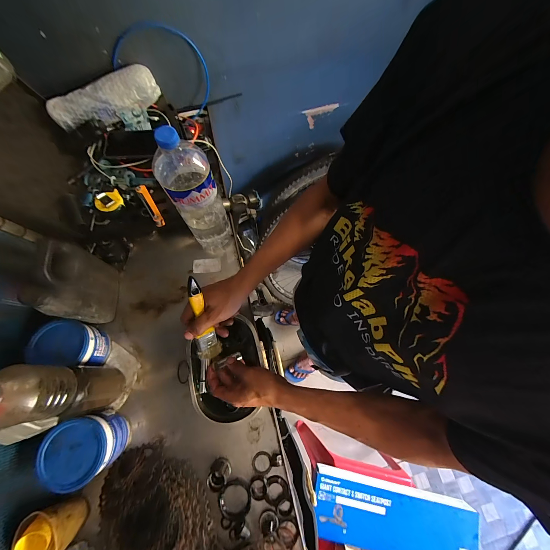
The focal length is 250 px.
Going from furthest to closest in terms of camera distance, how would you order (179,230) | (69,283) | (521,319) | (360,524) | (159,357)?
1. (360,524)
2. (179,230)
3. (159,357)
4. (69,283)
5. (521,319)

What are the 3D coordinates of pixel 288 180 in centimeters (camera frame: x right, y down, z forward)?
(6.3, -45.1, 117.2)

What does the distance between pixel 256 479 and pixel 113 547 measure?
256 mm

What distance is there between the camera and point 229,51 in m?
0.603

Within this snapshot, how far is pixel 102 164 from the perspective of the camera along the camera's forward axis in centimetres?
60.1

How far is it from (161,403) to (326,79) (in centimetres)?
108.3

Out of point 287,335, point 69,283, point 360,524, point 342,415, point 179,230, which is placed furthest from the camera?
point 287,335

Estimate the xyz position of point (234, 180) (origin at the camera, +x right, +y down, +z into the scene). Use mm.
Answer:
(-176, -411, 1072)

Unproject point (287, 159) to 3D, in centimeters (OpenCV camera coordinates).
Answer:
(5.2, -48.8, 103.4)

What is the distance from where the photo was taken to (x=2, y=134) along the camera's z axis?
1.585 ft

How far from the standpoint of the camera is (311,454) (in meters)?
0.923

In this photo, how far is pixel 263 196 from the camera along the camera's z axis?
1.223 metres

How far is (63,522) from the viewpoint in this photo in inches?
15.46

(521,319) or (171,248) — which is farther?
(171,248)

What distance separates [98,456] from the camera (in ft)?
1.338

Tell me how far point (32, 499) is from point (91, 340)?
0.858ft

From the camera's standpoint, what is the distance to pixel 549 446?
17.0 cm

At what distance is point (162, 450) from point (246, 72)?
0.947 metres

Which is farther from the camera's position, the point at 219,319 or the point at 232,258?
the point at 232,258

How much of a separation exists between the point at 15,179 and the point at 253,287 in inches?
20.41

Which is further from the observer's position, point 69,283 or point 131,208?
point 131,208

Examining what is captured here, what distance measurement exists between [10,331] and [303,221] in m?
0.560

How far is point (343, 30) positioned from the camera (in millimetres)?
686
